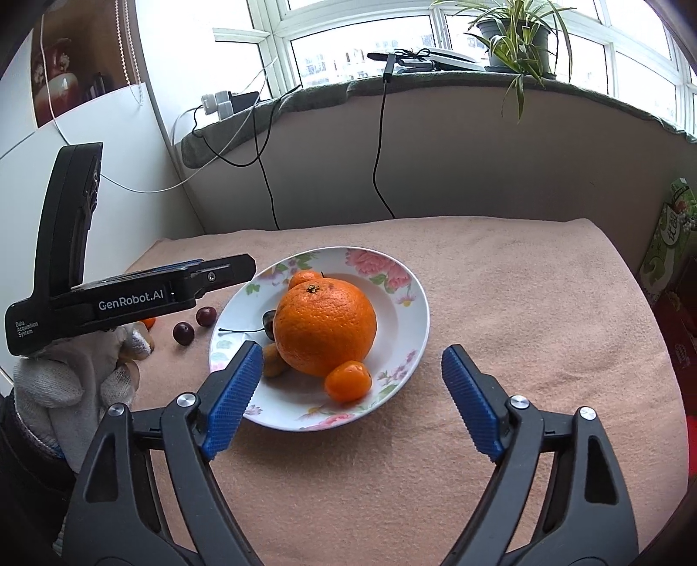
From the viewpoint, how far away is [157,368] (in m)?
0.223

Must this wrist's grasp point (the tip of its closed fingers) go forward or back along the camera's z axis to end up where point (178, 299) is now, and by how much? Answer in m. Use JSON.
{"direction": "back", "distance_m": 0.021}

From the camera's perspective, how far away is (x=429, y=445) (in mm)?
135

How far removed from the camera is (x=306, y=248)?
338 millimetres

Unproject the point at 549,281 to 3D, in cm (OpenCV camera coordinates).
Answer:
(19.5, 0.6, 21.0)

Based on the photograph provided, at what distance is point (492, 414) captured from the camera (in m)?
0.066

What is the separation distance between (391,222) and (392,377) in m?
0.231

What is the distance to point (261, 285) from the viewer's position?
10.03 inches

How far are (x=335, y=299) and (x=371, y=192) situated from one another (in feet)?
1.116

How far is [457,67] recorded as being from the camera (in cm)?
45.7

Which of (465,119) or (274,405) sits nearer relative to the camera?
(274,405)

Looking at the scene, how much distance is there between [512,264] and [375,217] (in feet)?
0.976

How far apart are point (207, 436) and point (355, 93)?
1.495 ft

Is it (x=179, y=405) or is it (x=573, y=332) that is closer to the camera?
(x=179, y=405)

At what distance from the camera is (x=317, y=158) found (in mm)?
446

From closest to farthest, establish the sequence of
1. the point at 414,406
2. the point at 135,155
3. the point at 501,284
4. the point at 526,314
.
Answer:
1. the point at 414,406
2. the point at 526,314
3. the point at 501,284
4. the point at 135,155

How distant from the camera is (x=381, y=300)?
22.3 centimetres

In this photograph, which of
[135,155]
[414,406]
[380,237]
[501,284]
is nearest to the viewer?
[414,406]

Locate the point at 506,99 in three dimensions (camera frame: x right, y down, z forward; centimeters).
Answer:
(24.9, -27.9, 30.4)

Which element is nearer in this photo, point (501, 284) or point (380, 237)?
point (501, 284)

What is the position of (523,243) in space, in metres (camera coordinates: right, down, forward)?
(0.198, -0.036, 0.259)

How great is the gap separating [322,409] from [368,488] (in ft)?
0.195

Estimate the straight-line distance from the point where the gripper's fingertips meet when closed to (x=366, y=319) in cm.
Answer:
4.5

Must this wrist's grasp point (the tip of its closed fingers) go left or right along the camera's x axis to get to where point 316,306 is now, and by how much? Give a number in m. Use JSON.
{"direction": "left", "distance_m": 0.022}

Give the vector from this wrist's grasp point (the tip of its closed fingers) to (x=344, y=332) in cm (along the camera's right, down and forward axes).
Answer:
(-0.4, -0.1, 3.1)

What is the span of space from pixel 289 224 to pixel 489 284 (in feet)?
1.412

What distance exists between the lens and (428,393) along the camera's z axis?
165 millimetres
